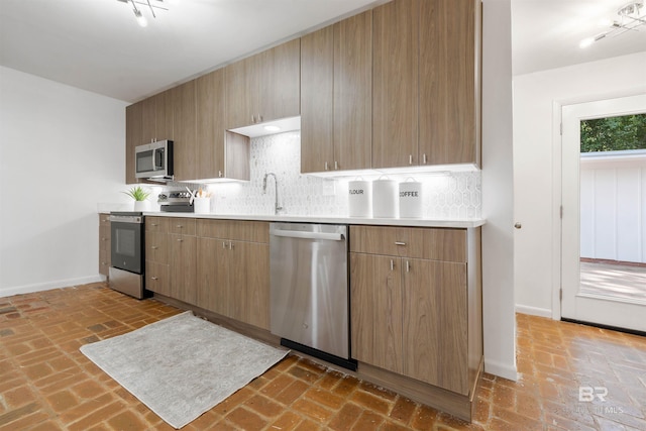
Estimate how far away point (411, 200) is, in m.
2.05
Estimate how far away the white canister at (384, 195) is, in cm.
214.5
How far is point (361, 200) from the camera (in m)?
2.27
